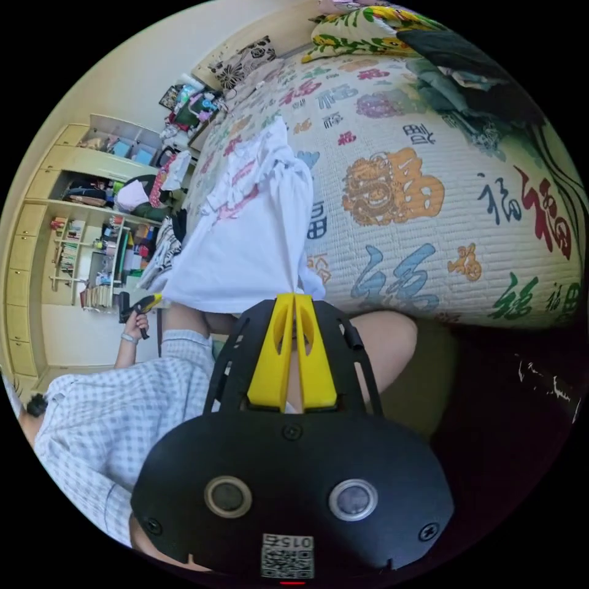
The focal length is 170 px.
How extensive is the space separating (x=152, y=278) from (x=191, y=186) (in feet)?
2.407

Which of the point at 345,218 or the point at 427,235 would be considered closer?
the point at 427,235

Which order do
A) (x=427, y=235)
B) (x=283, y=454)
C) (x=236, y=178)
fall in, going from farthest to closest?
1. (x=236, y=178)
2. (x=427, y=235)
3. (x=283, y=454)

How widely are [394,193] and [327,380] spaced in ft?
1.141

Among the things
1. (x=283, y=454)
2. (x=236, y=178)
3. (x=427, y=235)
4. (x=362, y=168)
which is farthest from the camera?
(x=236, y=178)

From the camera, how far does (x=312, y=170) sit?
358 mm

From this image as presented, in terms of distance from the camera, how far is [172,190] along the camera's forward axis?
1192 mm

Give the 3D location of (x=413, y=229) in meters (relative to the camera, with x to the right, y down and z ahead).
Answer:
(0.200, -0.123, 0.243)

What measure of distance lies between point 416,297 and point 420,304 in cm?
1.9

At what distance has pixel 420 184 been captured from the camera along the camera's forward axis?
0.230 meters

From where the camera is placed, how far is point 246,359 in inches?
2.87

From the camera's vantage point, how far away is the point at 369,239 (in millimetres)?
285

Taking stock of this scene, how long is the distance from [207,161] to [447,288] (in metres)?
1.378

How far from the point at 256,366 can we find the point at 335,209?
13.71 inches

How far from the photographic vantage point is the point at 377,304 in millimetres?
312

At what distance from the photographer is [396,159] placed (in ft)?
0.817

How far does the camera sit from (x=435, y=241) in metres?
0.223

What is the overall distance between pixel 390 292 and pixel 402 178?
227 mm

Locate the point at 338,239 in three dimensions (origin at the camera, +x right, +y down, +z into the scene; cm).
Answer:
(8.1, -11.8, 31.8)

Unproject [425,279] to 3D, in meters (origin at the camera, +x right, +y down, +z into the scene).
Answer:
(0.214, -0.035, 0.240)

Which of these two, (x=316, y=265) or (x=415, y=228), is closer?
(x=415, y=228)

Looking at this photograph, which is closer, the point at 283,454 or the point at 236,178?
the point at 283,454

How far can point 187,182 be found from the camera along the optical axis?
5.018ft
